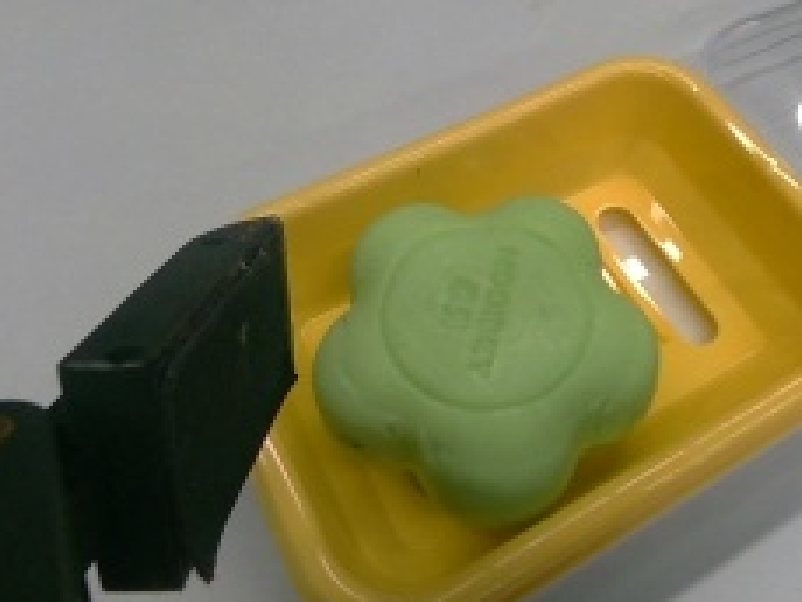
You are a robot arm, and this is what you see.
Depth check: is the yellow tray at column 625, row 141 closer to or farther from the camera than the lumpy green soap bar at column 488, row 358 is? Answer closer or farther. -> Farther
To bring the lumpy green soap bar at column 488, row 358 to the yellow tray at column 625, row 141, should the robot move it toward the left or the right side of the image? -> Right
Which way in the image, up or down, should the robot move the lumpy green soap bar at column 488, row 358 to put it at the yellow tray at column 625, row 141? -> Up
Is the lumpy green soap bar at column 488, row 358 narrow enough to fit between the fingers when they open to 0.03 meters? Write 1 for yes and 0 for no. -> 0
